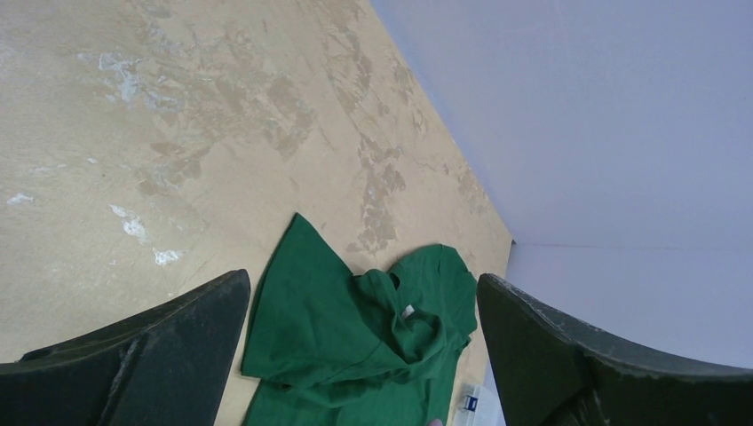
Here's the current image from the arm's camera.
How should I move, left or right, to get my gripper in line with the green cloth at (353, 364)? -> Left, that's it.
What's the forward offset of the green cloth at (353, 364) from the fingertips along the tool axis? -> About 7.9 centimeters.
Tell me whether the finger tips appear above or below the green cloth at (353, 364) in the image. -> The finger tips appear above the green cloth at (353, 364) in the image.
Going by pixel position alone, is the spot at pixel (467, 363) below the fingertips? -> Yes.
